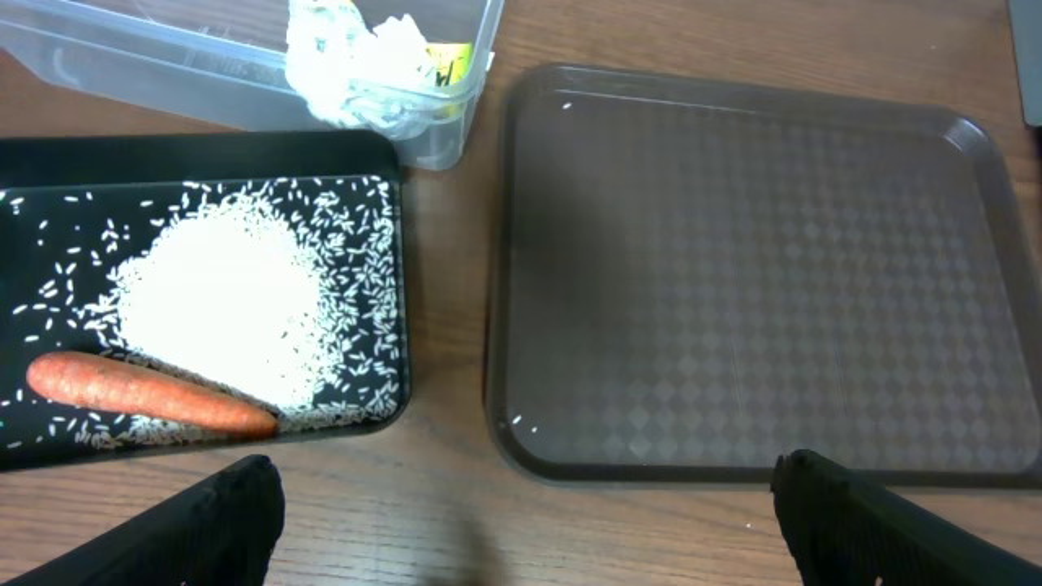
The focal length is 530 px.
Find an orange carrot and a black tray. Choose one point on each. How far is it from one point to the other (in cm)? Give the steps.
Orange carrot: at (100, 383), depth ≈ 28.5 cm
Black tray: at (766, 290), depth ≈ 37.4 cm
Gap in the image plane ≈ 40.5 cm
Depth gap = 37.4 - 28.5 = 8.9 cm
Distance = sqrt(gap in the image plane^2 + depth gap^2) = sqrt(40.5^2 + 8.9^2) = 41.5 cm
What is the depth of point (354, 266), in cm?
34.3
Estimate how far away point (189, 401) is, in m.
0.29
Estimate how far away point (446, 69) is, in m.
0.38
